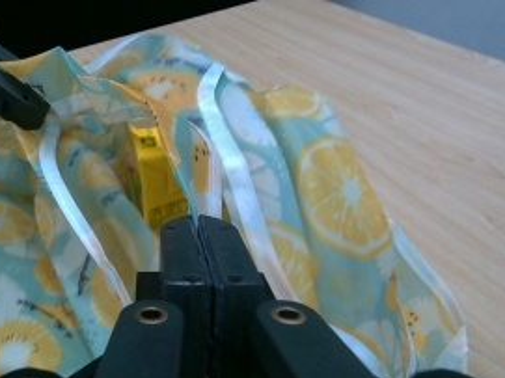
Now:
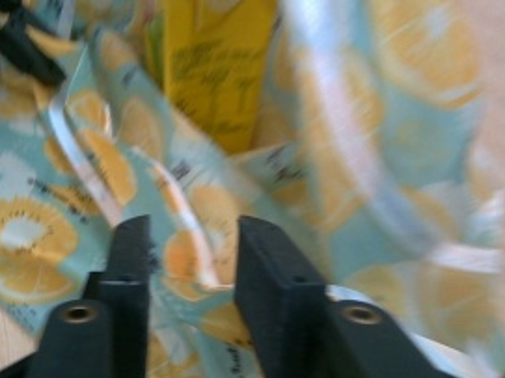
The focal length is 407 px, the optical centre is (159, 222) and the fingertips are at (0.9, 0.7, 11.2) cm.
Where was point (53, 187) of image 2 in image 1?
[40, 305]
